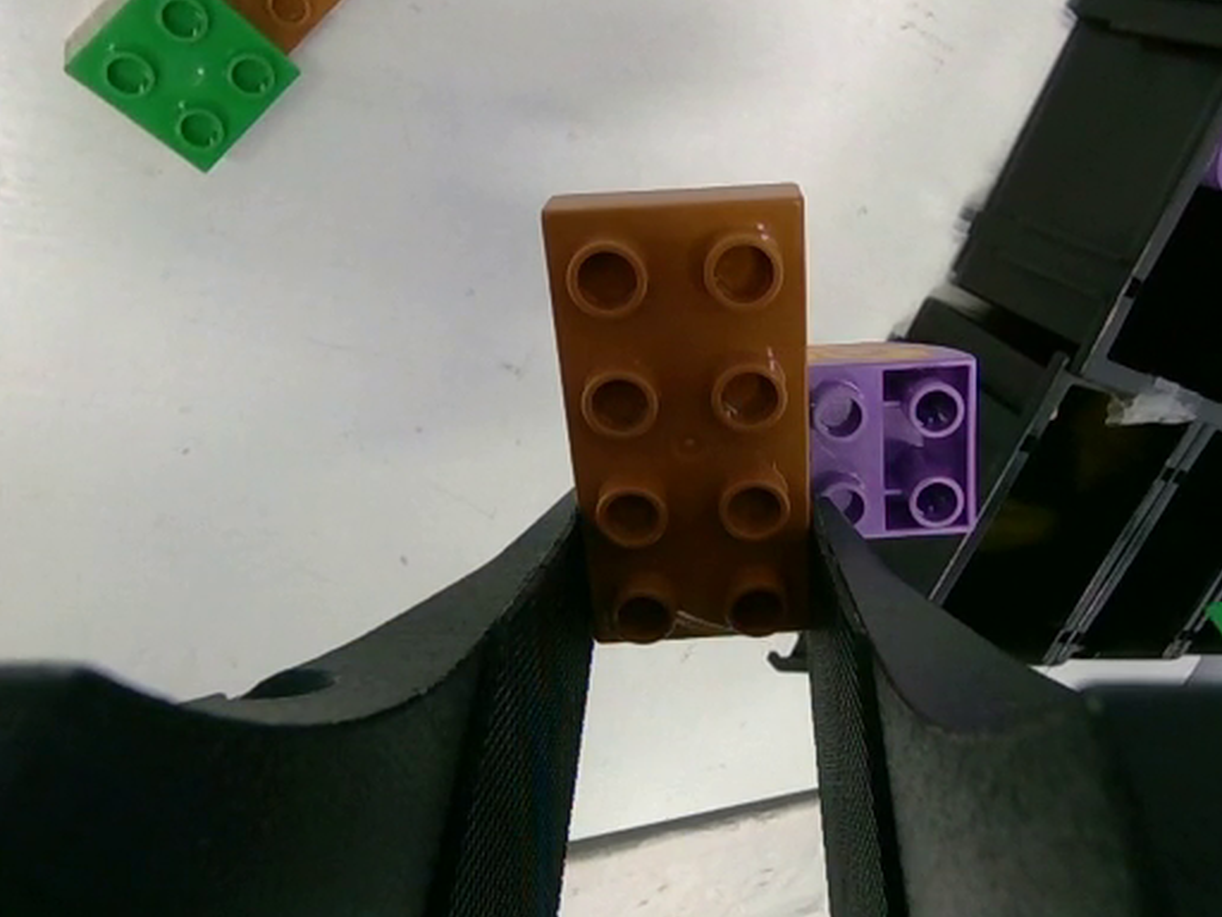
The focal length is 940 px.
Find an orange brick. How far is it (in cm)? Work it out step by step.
Position in the image: (676, 285)
Edges: (569, 420), (805, 408)
Size in pixels = √((805 - 569)² + (420 - 408)²) = 236 px
Real size ≈ 3.2 cm
Distance = focal length · real size / size in pixels = 940 · 3.2 / 236 = 12.7 cm
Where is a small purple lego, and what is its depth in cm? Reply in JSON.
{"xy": [893, 404], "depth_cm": 15.6}
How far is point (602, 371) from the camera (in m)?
0.120
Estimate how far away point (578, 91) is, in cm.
26.8
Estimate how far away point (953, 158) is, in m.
0.356
